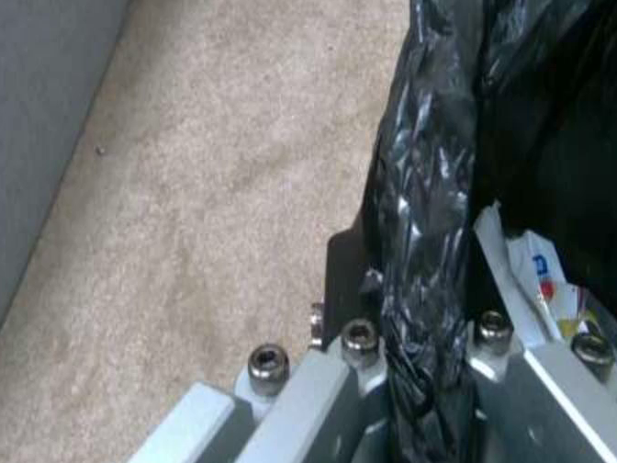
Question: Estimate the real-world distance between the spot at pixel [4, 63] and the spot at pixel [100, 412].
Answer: 27.4 centimeters.

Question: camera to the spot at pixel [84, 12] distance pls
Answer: 57.8 centimeters.

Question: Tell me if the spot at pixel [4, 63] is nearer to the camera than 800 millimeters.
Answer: Yes.

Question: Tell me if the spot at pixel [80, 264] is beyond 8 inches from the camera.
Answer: Yes.

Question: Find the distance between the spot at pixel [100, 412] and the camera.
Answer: 41.0 centimeters.

